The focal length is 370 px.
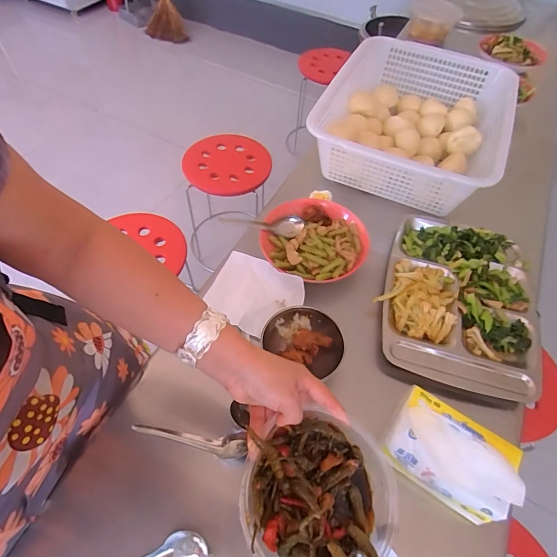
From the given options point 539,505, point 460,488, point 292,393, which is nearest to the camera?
point 292,393

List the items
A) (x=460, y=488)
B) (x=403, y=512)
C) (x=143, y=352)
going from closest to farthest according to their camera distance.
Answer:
(x=460, y=488)
(x=403, y=512)
(x=143, y=352)

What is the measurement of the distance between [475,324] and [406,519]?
0.32 m

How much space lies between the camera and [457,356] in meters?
0.58

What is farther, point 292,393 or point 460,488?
point 460,488

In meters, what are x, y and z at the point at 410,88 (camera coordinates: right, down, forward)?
(0.345, -0.497, 0.963)

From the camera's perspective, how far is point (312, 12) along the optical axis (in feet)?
7.50

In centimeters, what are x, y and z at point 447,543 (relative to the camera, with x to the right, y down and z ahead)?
(21.4, 33.5, 46.6)

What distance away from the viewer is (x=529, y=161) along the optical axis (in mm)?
982

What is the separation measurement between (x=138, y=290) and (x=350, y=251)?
1.345 ft

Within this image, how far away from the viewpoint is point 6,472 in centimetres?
34.5

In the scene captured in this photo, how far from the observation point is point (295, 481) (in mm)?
391

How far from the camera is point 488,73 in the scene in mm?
890

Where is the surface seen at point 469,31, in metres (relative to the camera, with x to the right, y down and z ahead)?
(0.677, -0.874, 1.305)

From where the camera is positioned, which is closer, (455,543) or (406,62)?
(455,543)

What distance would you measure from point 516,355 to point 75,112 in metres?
2.35

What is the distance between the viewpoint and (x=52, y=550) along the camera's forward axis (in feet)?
1.59

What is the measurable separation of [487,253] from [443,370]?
25.5cm

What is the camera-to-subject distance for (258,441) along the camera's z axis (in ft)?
1.24

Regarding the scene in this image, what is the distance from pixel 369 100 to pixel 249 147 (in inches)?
20.32

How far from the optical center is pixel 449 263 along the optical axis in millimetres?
677

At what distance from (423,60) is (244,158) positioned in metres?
0.62

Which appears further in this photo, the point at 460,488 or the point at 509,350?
the point at 509,350
